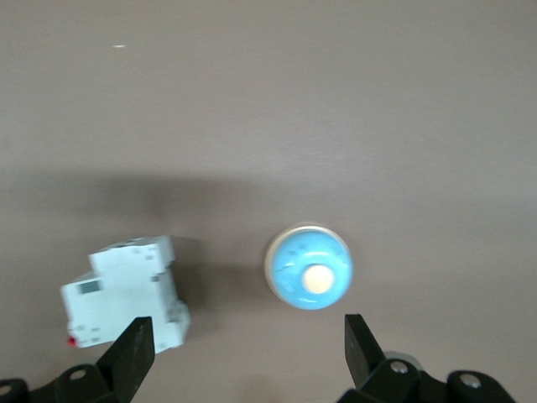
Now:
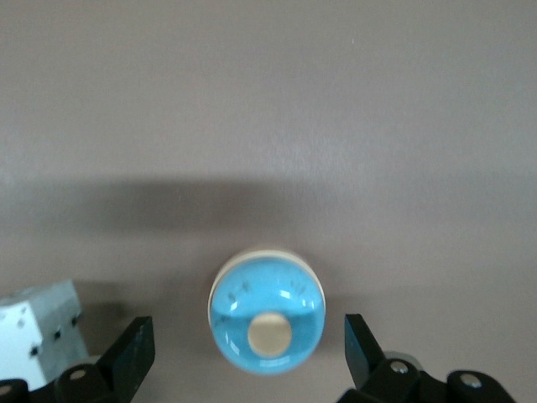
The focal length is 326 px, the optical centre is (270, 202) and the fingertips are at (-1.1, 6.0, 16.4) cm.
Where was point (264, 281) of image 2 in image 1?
[314, 244]
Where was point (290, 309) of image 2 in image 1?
[332, 264]
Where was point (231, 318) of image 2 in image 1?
[290, 267]
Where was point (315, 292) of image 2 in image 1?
[347, 256]
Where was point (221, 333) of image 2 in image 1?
[281, 277]
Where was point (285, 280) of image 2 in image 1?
[328, 245]
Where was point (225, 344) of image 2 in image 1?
[282, 285]
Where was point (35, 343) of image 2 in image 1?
[155, 274]
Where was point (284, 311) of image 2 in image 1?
[328, 264]
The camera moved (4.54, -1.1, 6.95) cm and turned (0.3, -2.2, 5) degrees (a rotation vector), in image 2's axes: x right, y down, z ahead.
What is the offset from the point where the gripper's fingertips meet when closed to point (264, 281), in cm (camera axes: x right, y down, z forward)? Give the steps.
Match in image 1: (314, 244)
Lens distortion: small
With the camera's turn undone = (314, 244) rotated by (-0.3, 2.2, -5) degrees = (330, 241)
Disparity in x = 330 − 264 = 66 px
Pixels from centre = 330 − 270 = 60 px
Depth = (focal length × move right − pixels from centre × move ahead) ÷ disparity = (326 × 4.54 − 60 × 6.95) ÷ 66 = (1480.04 − 417) ÷ 66 = 1063.04 ÷ 66 = 16.1 cm
Right of the camera = (x − centre x) × depth ÷ focal length = (264 − 270) × 16.1 ÷ 326 = -0.3 cm
Down from the camera = (y − centre y) × depth ÷ focal length = (281 − 202) × 16.1 ÷ 326 = 3.9 cm
Offset = (right, down, depth) − fingertips = (-0.3, 3.9, 16.1) − (-1.1, 6.0, 16.4) = (0.8, -2.1, -0.3) cm
Between the fingers? no
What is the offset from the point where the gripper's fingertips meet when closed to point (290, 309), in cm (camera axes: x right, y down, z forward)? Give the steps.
Match in image 1: (332, 264)
Lens distortion: small
With the camera's turn undone = (332, 264) rotated by (-0.3, 2.2, -5) degrees = (350, 260)
Disparity in x = 350 − 290 = 60 px
Pixels from centre = 350 − 270 = 80 px
Depth = (focal length × move right − pixels from centre × move ahead) ÷ disparity = (326 × 4.54 − 80 × 6.95) ÷ 60 = (1480.04 − 556) ÷ 60 = 924.04 ÷ 60 = 15.4 cm
Right of the camera = (x − centre x) × depth ÷ focal length = (290 − 270) × 15.4 ÷ 326 = 0.9 cm
Down from the camera = (y − centre y) × depth ÷ focal length = (309 − 202) × 15.4 ÷ 326 = 5.1 cm
Offset = (right, down, depth) − fingertips = (0.9, 5.1, 15.4) − (-1.1, 6.0, 16.4) = (2.0, -0.9, -1.0) cm
Between the fingers? maybe
